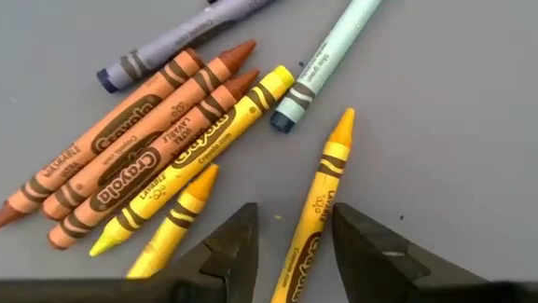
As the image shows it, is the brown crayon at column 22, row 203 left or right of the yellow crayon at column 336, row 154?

left

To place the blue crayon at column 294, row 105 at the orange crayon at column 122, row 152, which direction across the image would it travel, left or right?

left

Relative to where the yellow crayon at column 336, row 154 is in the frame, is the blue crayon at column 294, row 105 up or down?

up

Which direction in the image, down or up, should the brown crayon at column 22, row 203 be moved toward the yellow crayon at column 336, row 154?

up

